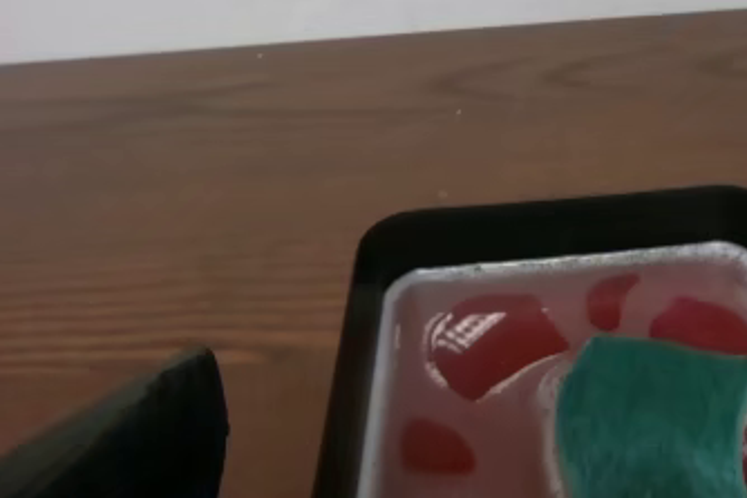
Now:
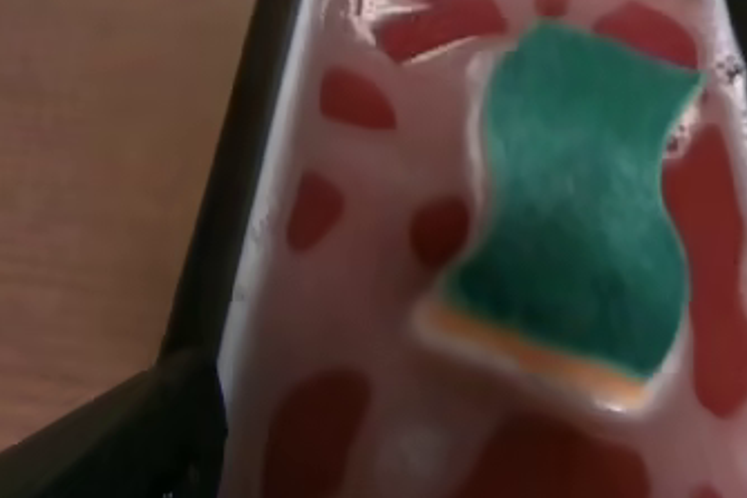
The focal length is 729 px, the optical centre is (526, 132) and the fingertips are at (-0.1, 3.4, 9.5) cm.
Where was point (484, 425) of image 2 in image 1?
out of view
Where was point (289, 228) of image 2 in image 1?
out of view
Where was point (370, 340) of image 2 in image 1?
out of view
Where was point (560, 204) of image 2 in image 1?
out of view
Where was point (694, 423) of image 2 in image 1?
out of view
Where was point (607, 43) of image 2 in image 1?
[662, 345]
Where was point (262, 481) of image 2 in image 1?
out of view
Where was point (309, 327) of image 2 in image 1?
out of view
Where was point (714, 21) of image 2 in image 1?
out of view
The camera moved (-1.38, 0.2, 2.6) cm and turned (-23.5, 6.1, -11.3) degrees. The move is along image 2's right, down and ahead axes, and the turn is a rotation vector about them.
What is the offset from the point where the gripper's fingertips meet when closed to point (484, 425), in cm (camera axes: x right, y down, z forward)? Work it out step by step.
In image 1: out of view, so can't triangulate
Estimated depth: about 19.6 cm
Right of the camera = (x - centre x) * depth / focal length = (484 - 526) * 19.6 / 729 = -1.1 cm
Down from the camera = (y - centre y) * depth / focal length = (425 - 132) * 19.6 / 729 = 7.9 cm
Offset = (right, down, depth) - fingertips = (-1.1, 7.9, 19.6) - (-0.1, 3.4, 9.5) = (-1.0, 4.5, 10.1) cm
Is that point where the fingertips would close? no
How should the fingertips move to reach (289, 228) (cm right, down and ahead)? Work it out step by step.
In image 1: out of view, so can't triangulate
Estimated depth: about 21.8 cm
Right of the camera = (x - centre x) * depth / focal length = (289 - 526) * 21.8 / 729 = -7.1 cm
Down from the camera = (y - centre y) * depth / focal length = (228 - 132) * 21.8 / 729 = 2.9 cm
Offset = (right, down, depth) - fingertips = (-7.1, 2.9, 21.8) - (-0.1, 3.4, 9.5) = (-7.0, -0.5, 12.3) cm
Is that point where the fingertips would close? no
